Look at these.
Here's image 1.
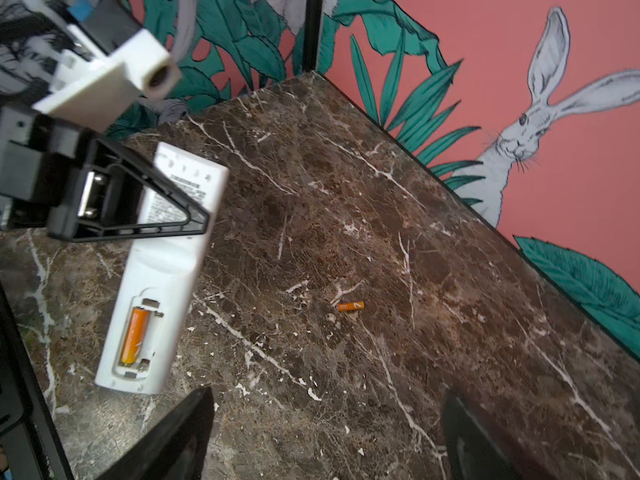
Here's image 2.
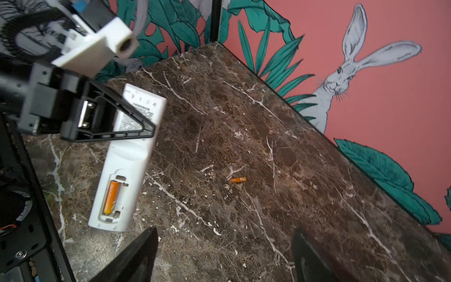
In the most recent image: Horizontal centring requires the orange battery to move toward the right.
